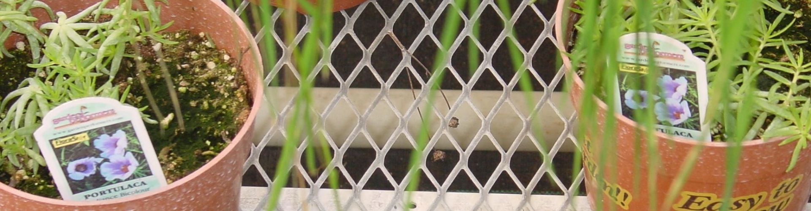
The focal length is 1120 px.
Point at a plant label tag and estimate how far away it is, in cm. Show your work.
Location: (99, 151)
Edge pixels: (42, 123), (165, 182)
Span in pixels = sqrt((165 - 42)^2 + (182 - 123)^2) = 136 px
Real span: about 7.5 cm
Depth = focal length * real span / span in pixels = 1120 * 7.5 / 136 = 61.8 cm
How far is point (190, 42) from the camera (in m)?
0.710
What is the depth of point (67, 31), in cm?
65.2
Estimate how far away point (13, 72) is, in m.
0.682
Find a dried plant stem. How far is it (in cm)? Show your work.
Location: (147, 86)
Edge pixels: (133, 44), (163, 135)
Span in pixels = sqrt((163 - 133)^2 + (135 - 44)^2) = 96 px
Real span: about 5.5 cm
Depth = focal length * real span / span in pixels = 1120 * 5.5 / 96 = 64.2 cm
